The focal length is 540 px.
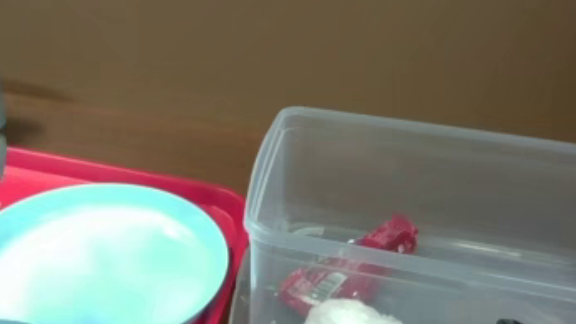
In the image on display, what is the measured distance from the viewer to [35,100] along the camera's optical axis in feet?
2.124

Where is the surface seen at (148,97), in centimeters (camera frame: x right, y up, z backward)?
(-17.2, 8.0, -64.6)

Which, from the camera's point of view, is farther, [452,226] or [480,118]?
[480,118]

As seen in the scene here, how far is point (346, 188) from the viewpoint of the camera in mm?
448

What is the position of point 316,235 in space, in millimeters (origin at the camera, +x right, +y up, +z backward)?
(21, -59, -447)

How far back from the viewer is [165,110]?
0.651 m

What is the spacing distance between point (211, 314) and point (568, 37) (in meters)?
0.442

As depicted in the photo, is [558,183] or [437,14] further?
[437,14]

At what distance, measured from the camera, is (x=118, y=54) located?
627mm

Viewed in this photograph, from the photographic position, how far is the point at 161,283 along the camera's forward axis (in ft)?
1.219

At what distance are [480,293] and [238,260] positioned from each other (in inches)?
7.27

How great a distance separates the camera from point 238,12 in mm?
585

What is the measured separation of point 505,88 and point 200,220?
1.171ft

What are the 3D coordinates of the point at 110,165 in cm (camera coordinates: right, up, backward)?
(-16.5, -0.3, -48.5)

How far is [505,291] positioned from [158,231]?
258 mm

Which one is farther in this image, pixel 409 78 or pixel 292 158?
pixel 409 78

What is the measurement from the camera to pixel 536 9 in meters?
0.546

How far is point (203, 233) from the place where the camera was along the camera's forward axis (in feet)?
1.360

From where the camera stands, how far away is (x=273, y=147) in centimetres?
36.0

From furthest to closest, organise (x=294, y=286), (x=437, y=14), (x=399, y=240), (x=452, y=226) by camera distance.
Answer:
(x=437, y=14), (x=452, y=226), (x=399, y=240), (x=294, y=286)

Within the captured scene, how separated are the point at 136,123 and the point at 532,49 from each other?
0.429m

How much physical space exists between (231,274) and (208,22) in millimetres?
320

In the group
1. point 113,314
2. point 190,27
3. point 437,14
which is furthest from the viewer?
point 190,27
